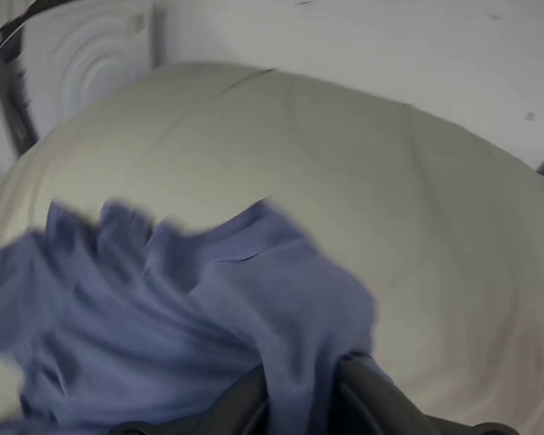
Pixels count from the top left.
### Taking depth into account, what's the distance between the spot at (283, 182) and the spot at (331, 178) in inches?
2.8 inches

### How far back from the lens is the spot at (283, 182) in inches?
12.7 inches

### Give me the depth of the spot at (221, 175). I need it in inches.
12.9 inches

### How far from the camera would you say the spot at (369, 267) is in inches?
9.1 inches

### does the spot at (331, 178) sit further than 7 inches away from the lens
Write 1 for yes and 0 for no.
1

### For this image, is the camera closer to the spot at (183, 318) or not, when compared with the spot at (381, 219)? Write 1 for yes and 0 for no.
1

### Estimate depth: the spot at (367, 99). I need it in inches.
27.3 inches

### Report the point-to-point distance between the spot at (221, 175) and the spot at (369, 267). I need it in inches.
8.8 inches

